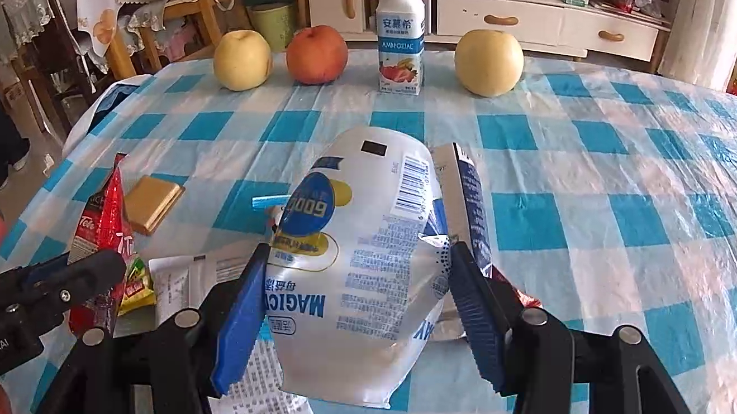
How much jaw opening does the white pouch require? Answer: Approx. 6.0 centimetres
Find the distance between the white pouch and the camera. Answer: Approx. 10.2 centimetres
